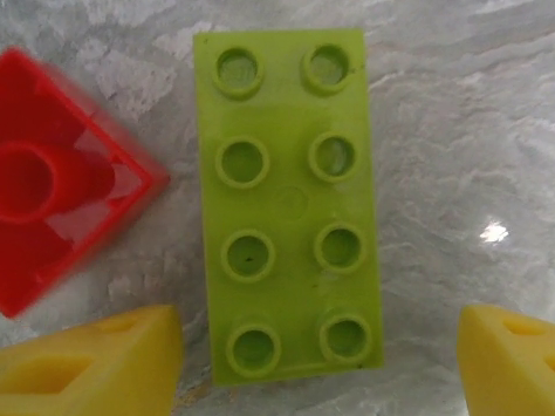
If the photo is revealed on screen with a downward wipe, which of the red lego at column 40, row 177 or the lime green lego brick at column 292, row 271 shows up first?
=> The red lego
If only the gripper can be moved, which way, right or left, should it go in the camera image to line up with the red lego at column 40, row 177?
=> Left
In which direction, rightward or leftward from the camera, would a sideways sweep of the lime green lego brick at column 292, row 271 bring it into contact with the red lego at column 40, row 177?
=> Leftward
